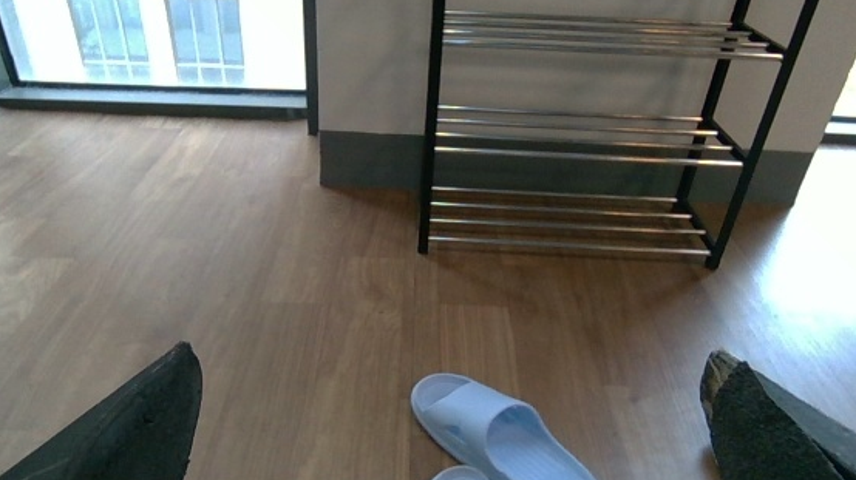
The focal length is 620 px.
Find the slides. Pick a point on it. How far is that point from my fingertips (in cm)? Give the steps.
Where the fingertips would meet: pixel (444, 365), depth: about 10.2 cm
Slides: pixel (507, 449), depth: about 67.8 cm
Ahead = object depth - fingertip depth = 67.8 - 10.2 = 57.6 cm
Right of the fingertips: about 12.0 cm
Down from the fingertips: about 21.5 cm
Distance = sqrt(ahead^2 + right^2 + down^2) = sqrt(57.6^2 + 12.0^2 + 21.5^2) = 62.6 cm
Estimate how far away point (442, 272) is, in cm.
98.0
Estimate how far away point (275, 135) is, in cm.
147.4
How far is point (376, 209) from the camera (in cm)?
115.7
